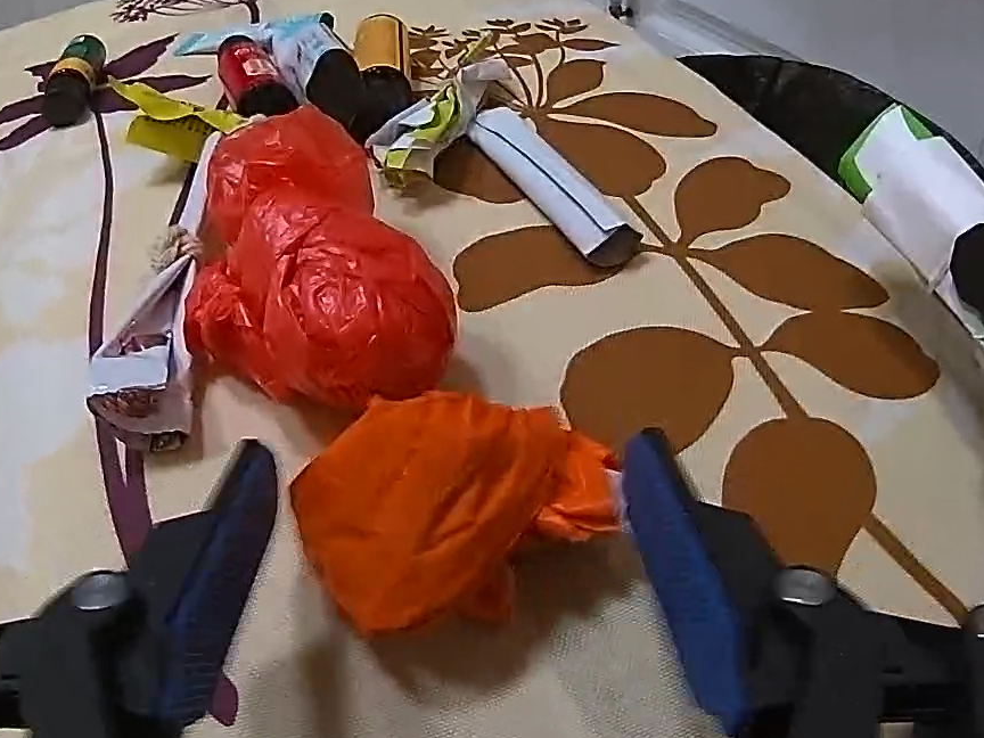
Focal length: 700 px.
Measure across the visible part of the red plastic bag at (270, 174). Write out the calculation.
Actual size ≈ 4.2 cm
Edges: (207, 189), (365, 153)
Apparent size = √((365 - 207)² + (189 - 153)²) = 162 px
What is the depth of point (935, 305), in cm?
17.5
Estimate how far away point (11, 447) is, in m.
0.148
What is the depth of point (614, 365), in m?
0.166
